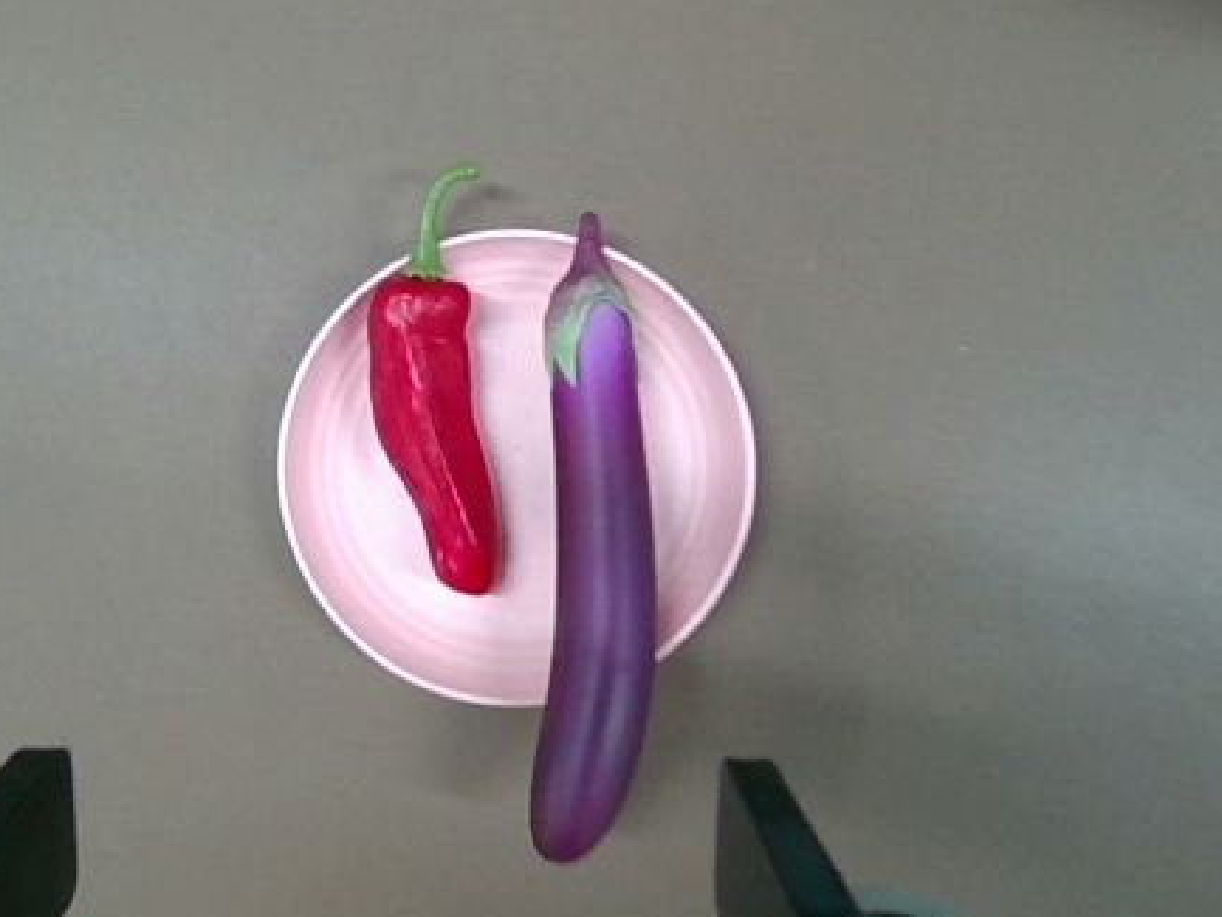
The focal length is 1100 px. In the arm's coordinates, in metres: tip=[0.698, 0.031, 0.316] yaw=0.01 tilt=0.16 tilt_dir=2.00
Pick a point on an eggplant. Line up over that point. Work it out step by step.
Eggplant: at (605, 647)
Going straight down, the gripper lands at: (494, 592)
Error right in the image ≈ 0.044 m
Error up in the image ≈ -0.014 m
Image right, in the arm's axes = (cos(yaw), sin(yaw)) = (cos(0.01), sin(0.01)) = (1.000, 0.010)
Image up, in the arm's axes = (-sin(yaw), cos(yaw)) = (-0.010, 1.000)
Move = error right × image right + error up × image up = 0.044 × (1.000, 0.010) + (-0.014) × (-0.010, 1.000) = (0.044, -0.014) m
New position = tip + move = (0.698, 0.031) + (0.044, -0.014) = (0.742, 0.017) m
Length of the move = √(0.044² + (-0.014)²) = 0.046 m
Lined up before moving (within 0.02 m)? 0.046 ≥ 0.02, so no
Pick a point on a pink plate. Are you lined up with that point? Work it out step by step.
Pink plate: at (478, 650)
Going straight down, the gripper lands at: (494, 592)
Error right in the image ≈ -0.007 m
Error up in the image ≈ -0.024 m
Image right, in the arm's axes = (cos(yaw), sin(yaw)) = (cos(0.01), sin(0.01)) = (1.000, 0.010)
Image up, in the arm's axes = (-sin(yaw), cos(yaw)) = (-0.010, 1.000)
Move = error right × image right + error up × image up = -0.007 × (1.000, 0.010) + (-0.024) × (-0.010, 1.000) = (-0.007, -0.024) m
New position = tip + move = (0.698, 0.031) + (-0.007, -0.024) = (0.691, 0.007) m
Length of the move = √((-0.007)² + (-0.024)²) = 0.025 m
Lined up (within 0.02 m)? 0.025 ≥ 0.02, so no
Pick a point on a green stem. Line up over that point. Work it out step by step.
Green stem: at (421, 266)
Going straight down, the gripper lands at: (494, 592)
Error right in the image ≈ -0.025 m
Error up in the image ≈ 0.136 m
Image right, in the arm's axes = (cos(yaw), sin(yaw)) = (cos(0.01), sin(0.01)) = (1.000, 0.010)
Image up, in the arm's axes = (-sin(yaw), cos(yaw)) = (-0.010, 1.000)
Move = error right × image right + error up × image up = -0.025 × (1.000, 0.010) + 0.136 × (-0.010, 1.000) = (-0.026, 0.136) m
New position = tip + move = (0.698, 0.031) + (-0.026, 0.136) = (0.672, 0.167) m
Length of the move = √((-0.026)² + 0.136²) = 0.138 m
Lined up before moving (within 0.02 m)? 0.138 ≥ 0.02, so no
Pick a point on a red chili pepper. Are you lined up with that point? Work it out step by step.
Red chili pepper: at (421, 407)
Going straight down, the gripper lands at: (494, 592)
Error right in the image ≈ -0.026 m
Error up in the image ≈ 0.079 m
Image right, in the arm's axes = (cos(yaw), sin(yaw)) = (cos(0.01), sin(0.01)) = (1.000, 0.010)
Image up, in the arm's axes = (-sin(yaw), cos(yaw)) = (-0.010, 1.000)
Move = error right × image right + error up × image up = -0.026 × (1.000, 0.010) + 0.079 × (-0.010, 1.000) = (-0.027, 0.079) m
New position = tip + move = (0.698, 0.031) + (-0.027, 0.079) = (0.671, 0.110) m
Length of the move = √((-0.027)² + 0.079²) = 0.083 m
Lined up (within 0.02 m)? 0.083 ≥ 0.02, so no
